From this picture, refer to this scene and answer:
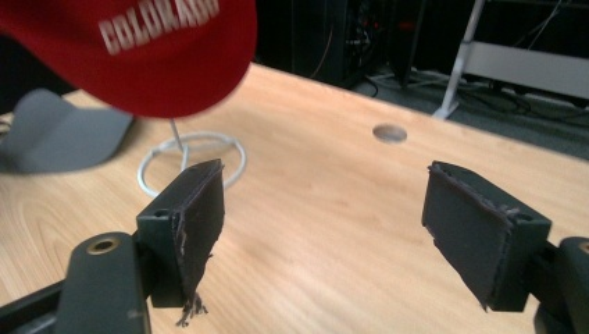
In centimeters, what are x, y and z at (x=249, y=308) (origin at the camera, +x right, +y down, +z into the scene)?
(-3.7, 11.7, 24.9)

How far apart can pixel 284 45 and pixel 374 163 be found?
1397mm

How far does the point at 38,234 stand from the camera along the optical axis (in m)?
0.315

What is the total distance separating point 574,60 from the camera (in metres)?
1.248

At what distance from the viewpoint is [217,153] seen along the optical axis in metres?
0.418

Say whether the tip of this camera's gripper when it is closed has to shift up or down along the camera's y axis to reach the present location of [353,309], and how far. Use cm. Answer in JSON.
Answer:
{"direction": "down", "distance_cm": 11.0}

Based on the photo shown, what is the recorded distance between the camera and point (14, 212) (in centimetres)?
34.0

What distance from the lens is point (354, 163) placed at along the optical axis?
1.290 ft

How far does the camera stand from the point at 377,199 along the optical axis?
0.342 m

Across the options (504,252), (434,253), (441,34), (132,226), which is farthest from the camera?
(441,34)

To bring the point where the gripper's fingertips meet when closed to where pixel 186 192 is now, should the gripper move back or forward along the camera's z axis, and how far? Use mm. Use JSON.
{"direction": "back", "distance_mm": 37}

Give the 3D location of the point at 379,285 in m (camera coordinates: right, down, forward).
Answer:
(0.075, 0.104, 0.261)

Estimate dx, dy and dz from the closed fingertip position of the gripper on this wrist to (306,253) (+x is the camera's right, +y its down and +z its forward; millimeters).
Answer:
(3, 77, 176)

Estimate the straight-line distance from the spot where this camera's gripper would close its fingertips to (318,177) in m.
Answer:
0.262

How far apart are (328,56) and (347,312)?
159.6cm

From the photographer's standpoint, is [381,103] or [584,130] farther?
[584,130]

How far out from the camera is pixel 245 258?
0.941 feet

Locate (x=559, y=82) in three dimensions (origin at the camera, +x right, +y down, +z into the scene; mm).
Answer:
(1165, -368, 1318)

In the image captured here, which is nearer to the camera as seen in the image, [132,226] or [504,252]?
[504,252]

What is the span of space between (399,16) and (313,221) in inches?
73.29

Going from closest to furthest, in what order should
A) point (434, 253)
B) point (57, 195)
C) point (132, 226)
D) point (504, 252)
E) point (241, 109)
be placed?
1. point (504, 252)
2. point (434, 253)
3. point (132, 226)
4. point (57, 195)
5. point (241, 109)

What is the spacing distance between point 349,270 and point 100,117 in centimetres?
40.2

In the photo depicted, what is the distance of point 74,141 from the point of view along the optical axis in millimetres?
406

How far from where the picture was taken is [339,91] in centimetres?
56.4

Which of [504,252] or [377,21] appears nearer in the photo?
[504,252]

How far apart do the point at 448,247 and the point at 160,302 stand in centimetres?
7.8

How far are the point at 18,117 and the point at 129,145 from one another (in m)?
0.130
